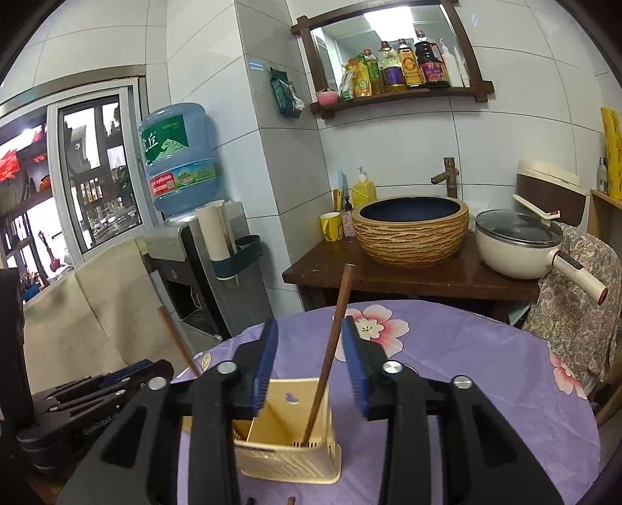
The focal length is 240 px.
Prompt: How far is the counter at (x=388, y=280) from me, looking through this camera?
Response: 61.6 cm

Prompt: the depth at the spot at (x=181, y=293)?
Response: 89.4 cm

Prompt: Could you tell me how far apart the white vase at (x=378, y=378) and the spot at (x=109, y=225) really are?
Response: I don't see any white vase in this image.

Prompt: Quick one: depth of the spot at (x=273, y=65)?
Response: 67.1 cm

